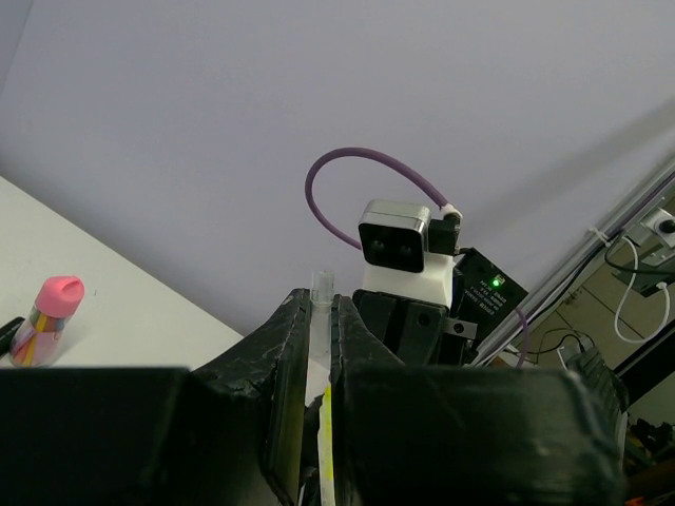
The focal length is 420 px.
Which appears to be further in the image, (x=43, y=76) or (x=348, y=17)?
(x=43, y=76)

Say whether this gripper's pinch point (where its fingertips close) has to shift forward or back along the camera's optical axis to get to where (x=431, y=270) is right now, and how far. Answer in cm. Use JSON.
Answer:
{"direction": "forward", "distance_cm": 11.3}

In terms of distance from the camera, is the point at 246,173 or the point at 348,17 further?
the point at 246,173

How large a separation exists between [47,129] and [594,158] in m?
0.96

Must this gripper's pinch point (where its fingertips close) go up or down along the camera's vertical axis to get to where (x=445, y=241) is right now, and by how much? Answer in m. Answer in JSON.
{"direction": "up", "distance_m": 0.026}

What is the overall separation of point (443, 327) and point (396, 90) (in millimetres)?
527

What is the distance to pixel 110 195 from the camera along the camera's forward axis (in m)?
0.78

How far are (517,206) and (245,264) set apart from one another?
50.9 centimetres

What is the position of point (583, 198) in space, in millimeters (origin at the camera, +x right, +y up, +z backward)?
(417, 98, -696)

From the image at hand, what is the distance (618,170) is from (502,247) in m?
0.22

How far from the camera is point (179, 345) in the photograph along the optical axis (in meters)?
0.69

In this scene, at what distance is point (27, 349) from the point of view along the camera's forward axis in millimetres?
482

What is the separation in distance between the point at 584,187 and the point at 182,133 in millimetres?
699

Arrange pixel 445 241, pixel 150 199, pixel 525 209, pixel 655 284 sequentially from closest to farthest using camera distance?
pixel 445 241 < pixel 655 284 < pixel 525 209 < pixel 150 199

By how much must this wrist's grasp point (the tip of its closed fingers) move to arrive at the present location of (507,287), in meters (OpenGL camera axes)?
(0.133, -0.006, -0.158)

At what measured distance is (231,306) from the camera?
33.00 inches

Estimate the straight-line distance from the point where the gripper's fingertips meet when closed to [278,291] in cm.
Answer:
68.1

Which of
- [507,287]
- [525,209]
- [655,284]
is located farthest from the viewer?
[525,209]

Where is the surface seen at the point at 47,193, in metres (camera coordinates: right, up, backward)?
(-0.561, 0.123, -0.793)

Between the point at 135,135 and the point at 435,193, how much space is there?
0.65 m

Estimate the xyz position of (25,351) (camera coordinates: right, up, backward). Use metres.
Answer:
(-0.368, -0.112, -0.483)

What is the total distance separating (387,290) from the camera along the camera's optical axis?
270 mm

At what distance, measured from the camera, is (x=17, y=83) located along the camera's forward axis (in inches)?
28.69

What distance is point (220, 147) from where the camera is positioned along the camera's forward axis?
73.6cm

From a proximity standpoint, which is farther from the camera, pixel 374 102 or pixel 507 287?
pixel 374 102

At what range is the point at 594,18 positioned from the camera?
0.60 metres

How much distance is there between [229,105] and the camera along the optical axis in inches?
28.00
